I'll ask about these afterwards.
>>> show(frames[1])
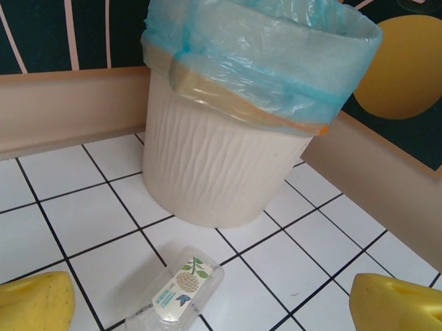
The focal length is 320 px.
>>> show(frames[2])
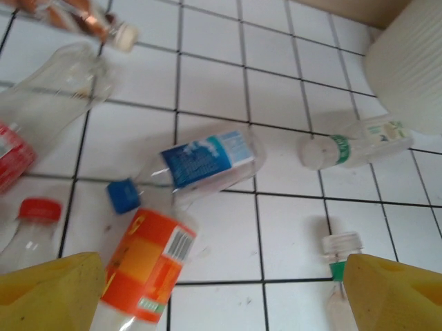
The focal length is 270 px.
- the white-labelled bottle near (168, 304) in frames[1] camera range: 30.4cm.
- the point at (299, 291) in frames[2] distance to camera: 30.0cm.
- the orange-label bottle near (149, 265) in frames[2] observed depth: 20.8cm.
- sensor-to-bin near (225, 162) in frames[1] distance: 37.5cm.
